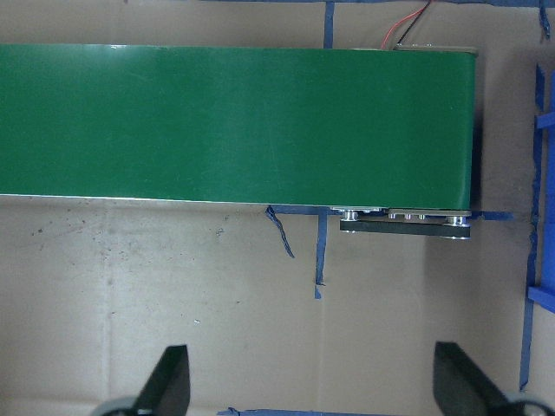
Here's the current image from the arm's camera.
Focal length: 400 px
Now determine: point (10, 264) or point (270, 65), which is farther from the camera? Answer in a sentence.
Comparing point (270, 65) and point (10, 264), the more distant object is point (10, 264).

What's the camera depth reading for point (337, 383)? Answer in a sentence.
From where the picture was taken, point (337, 383) is about 47 cm away.

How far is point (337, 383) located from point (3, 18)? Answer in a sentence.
Point (337, 383) and point (3, 18) sit about 58 cm from each other.

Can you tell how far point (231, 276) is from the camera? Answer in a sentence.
From where the picture was taken, point (231, 276) is about 47 cm away.

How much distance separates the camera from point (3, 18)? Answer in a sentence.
From where the picture was taken, point (3, 18) is about 47 cm away.

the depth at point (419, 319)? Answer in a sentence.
Point (419, 319) lies at roughly 46 cm from the camera.

